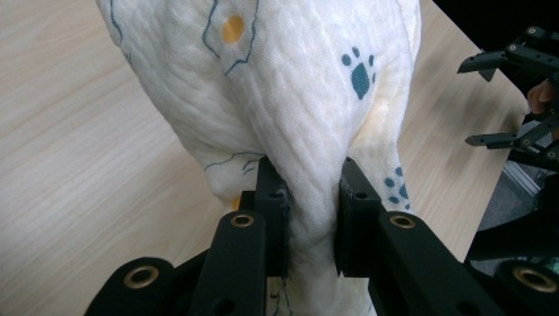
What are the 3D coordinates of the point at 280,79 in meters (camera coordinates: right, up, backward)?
(0.000, 0.021, -0.078)

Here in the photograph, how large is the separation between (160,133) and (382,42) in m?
0.19

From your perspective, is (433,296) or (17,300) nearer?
(433,296)

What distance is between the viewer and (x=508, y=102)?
40.6 cm

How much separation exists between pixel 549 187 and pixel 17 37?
2.040 ft

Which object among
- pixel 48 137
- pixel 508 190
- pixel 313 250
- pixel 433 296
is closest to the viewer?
pixel 433 296

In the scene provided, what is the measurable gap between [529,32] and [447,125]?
11.7cm

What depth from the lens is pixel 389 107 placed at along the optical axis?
0.353ft

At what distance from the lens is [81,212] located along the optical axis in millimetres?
201

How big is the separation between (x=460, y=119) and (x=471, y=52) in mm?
127

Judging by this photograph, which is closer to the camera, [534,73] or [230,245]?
[230,245]

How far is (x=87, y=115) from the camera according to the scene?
221 mm

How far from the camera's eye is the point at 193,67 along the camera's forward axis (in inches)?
3.52

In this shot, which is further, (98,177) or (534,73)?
(534,73)

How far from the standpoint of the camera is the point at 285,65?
0.253 ft

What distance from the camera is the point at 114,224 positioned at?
20.6cm

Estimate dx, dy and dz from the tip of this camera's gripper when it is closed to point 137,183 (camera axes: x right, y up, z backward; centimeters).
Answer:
(-11.8, -1.2, -10.5)

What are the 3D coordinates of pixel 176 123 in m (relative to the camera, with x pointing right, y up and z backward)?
(-0.039, 0.013, -0.106)

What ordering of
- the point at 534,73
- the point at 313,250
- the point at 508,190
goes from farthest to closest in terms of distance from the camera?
the point at 508,190 → the point at 534,73 → the point at 313,250

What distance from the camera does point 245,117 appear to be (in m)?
0.09

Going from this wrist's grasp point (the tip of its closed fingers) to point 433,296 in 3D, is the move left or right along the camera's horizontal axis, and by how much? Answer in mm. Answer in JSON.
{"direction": "right", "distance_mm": 17}

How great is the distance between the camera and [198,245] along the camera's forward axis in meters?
0.22

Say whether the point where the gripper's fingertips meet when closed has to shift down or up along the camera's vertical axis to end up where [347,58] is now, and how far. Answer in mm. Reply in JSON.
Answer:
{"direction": "up", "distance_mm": 37}

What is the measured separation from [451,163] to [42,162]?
394 mm

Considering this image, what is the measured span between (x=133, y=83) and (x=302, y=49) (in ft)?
0.69

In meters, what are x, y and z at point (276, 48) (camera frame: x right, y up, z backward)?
(-0.001, 0.030, -0.076)

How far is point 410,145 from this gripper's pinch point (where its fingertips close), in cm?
25.0
